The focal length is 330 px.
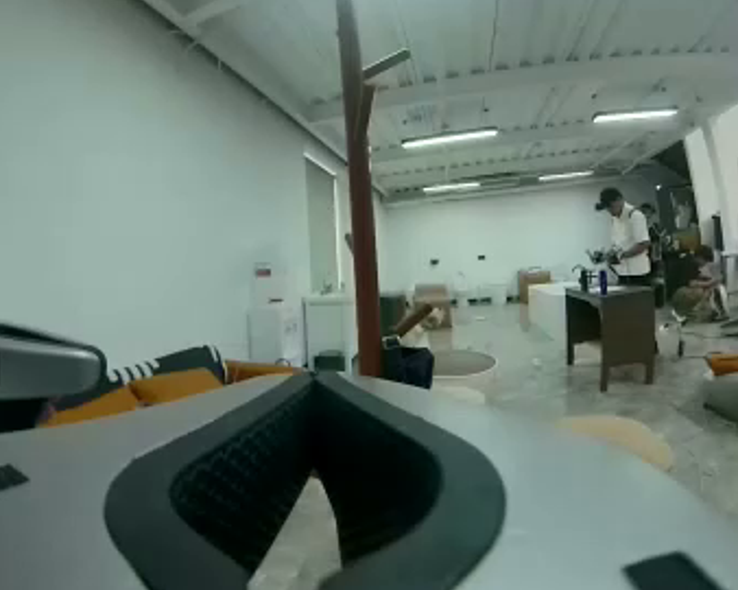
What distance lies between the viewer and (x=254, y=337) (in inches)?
95.03

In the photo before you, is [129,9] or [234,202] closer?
[129,9]

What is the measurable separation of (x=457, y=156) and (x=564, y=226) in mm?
2184

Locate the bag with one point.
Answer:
(407, 361)

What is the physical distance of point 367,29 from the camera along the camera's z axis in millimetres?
1918

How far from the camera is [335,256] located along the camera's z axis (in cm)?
410.5

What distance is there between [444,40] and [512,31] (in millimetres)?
569

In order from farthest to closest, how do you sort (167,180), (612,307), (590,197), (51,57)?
(590,197), (612,307), (167,180), (51,57)

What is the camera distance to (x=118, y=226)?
1.34 m

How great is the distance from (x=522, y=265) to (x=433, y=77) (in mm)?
3528

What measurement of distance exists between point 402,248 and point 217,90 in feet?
12.90

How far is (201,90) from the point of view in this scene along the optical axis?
5.862 ft

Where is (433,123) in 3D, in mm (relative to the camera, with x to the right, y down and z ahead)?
(861, -2091, 3737)

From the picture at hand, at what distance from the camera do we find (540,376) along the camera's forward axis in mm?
2768

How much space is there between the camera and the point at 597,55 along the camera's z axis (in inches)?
92.30

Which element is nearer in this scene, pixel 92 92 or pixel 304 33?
pixel 92 92

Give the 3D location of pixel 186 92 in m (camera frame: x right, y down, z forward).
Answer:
(-1.185, -1.272, 1.661)

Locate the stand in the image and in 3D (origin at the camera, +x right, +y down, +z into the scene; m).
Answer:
[354,169], at (-0.017, -0.167, 0.419)

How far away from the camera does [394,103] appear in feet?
9.43
